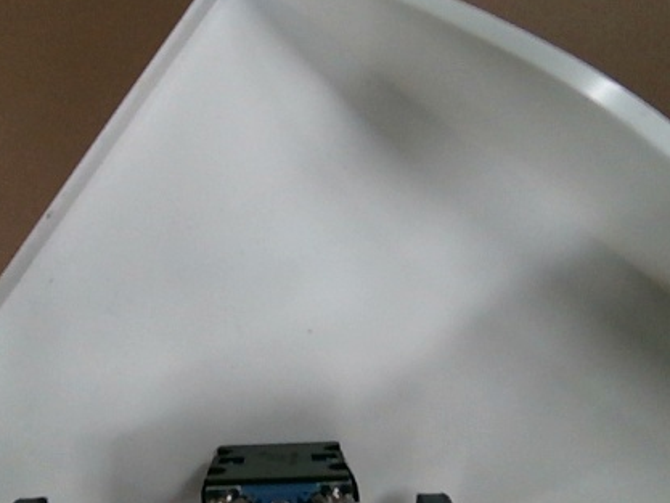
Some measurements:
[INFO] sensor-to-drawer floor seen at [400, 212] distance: 17 cm
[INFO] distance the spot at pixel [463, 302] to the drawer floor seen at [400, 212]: 3 cm
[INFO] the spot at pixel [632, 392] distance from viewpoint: 17 cm
